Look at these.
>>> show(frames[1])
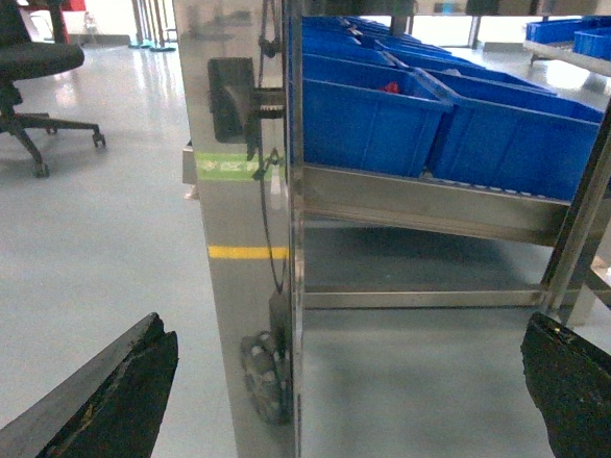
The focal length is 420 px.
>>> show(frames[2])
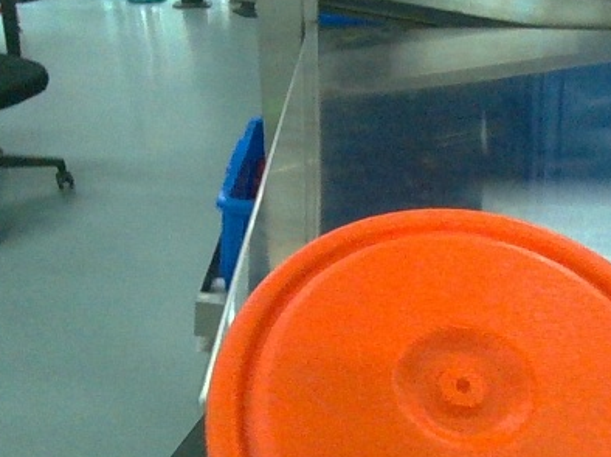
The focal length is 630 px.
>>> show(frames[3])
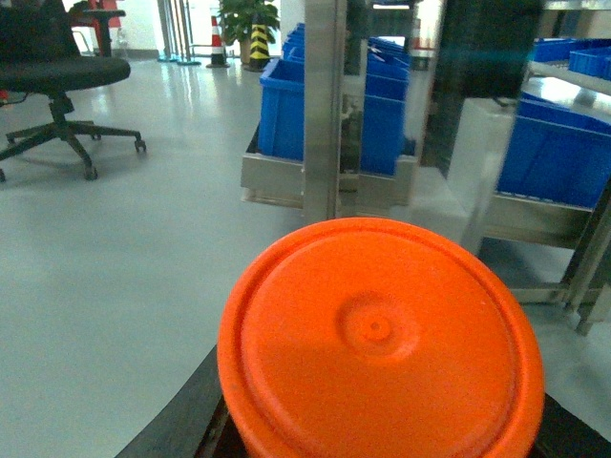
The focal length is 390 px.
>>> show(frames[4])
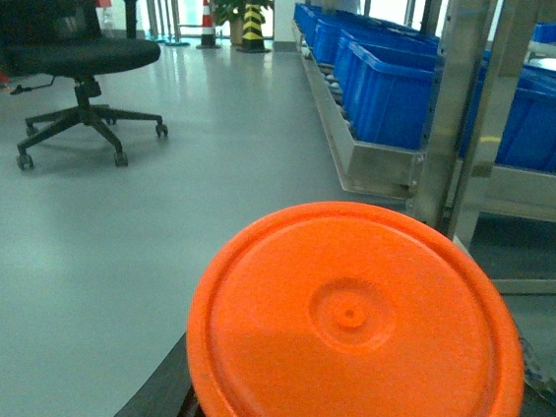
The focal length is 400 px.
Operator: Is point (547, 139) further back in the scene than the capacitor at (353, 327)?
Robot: Yes
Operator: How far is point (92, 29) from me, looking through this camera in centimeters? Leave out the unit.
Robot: 181.7
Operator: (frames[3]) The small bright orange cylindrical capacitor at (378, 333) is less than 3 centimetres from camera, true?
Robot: No
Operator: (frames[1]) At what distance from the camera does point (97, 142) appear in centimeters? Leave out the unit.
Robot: 195.1
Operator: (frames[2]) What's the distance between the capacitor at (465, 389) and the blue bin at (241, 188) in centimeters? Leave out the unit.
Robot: 95.7
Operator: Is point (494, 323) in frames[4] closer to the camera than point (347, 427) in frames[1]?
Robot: Yes
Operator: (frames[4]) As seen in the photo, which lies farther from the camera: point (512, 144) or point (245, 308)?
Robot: point (512, 144)
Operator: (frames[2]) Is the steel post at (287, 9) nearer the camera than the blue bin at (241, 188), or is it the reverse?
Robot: steel post
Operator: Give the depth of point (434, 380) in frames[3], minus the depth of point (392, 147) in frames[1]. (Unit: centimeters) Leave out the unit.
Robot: -78.2
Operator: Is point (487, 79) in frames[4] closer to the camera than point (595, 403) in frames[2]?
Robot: No
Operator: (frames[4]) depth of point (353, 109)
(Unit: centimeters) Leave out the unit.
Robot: 95.8
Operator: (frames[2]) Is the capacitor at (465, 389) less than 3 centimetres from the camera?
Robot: No
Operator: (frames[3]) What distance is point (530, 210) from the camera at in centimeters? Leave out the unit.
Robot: 86.6
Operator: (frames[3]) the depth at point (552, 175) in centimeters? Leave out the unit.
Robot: 87.7
